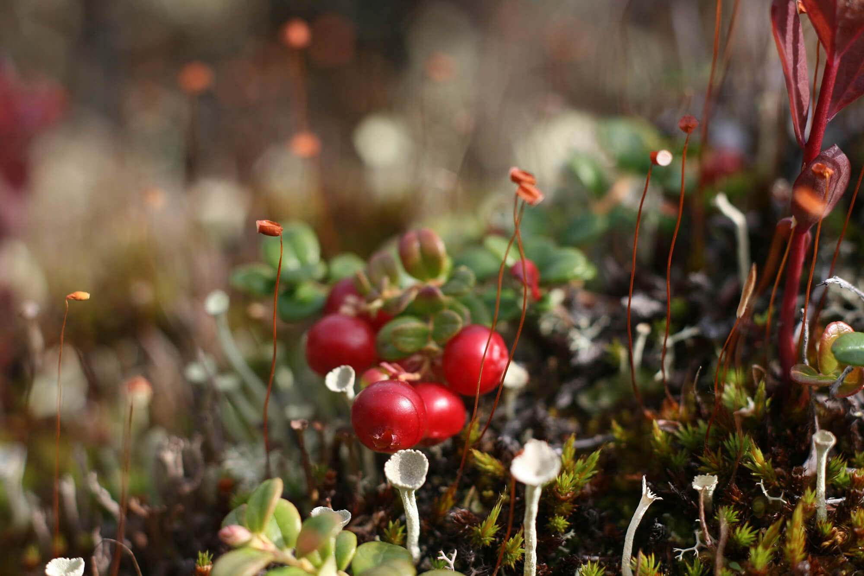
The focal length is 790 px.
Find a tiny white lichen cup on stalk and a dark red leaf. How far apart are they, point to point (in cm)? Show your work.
Tiny white lichen cup on stalk: pixel (534, 480), depth ≈ 6.3 cm
Dark red leaf: pixel (815, 187), depth ≈ 6.9 cm
Difference in the image plane ≈ 3.5 cm
Depth difference = 6.9 − 6.3 = 0.6 cm
Total distance = √(difference in the image plane² + depth difference²) = √(3.5² + 0.6²) = 3.6 cm
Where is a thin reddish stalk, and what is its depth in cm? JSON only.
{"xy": [486, 349], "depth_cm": 7.8}
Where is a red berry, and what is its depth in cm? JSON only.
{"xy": [389, 416], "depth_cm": 7.2}
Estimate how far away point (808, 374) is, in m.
0.073
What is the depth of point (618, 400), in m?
0.092
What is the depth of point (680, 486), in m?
0.078
